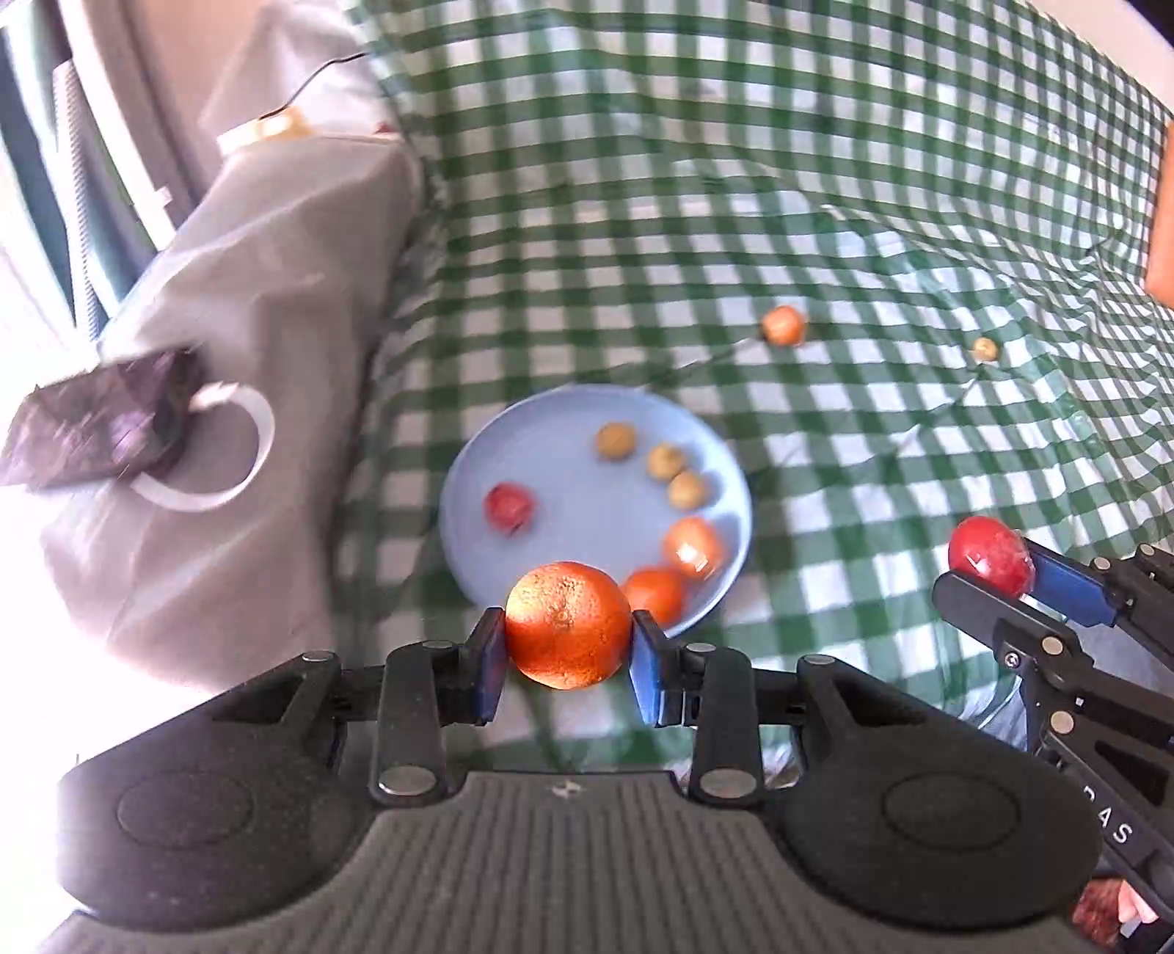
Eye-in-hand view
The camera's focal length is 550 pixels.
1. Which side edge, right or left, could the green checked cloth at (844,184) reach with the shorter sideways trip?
right
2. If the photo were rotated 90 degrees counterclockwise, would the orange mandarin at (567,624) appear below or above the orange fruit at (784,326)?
below
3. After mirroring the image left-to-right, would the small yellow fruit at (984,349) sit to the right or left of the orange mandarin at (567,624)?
left
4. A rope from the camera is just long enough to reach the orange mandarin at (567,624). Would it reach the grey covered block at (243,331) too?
no
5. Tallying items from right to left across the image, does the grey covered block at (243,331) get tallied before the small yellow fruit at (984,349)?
no
